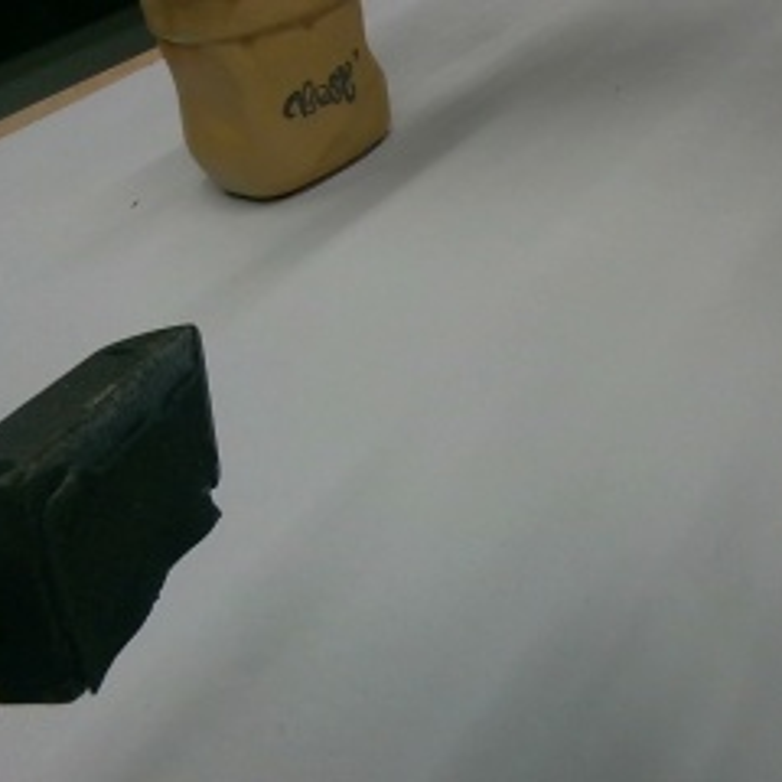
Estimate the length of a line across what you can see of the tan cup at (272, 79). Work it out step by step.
Physical size ≈ 7.4 cm
Opposite edges: (181, 108), (367, 49)
Apparent size = √((367 − 181)² + (108 − 49)²) = 195 px
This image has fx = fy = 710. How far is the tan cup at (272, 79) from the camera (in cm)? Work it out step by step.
Depth = focal length × physical size ÷ apparent size = 710 × 7.4 ÷ 195 = 26.9 cm
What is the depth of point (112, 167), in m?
0.328
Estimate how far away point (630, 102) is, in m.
0.292
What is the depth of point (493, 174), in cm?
26.8
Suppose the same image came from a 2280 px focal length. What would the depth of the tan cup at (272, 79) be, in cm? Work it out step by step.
Depth = focal length × physical size ÷ apparent size = 2280 × 7.4 ÷ 195 = 86.5 cm
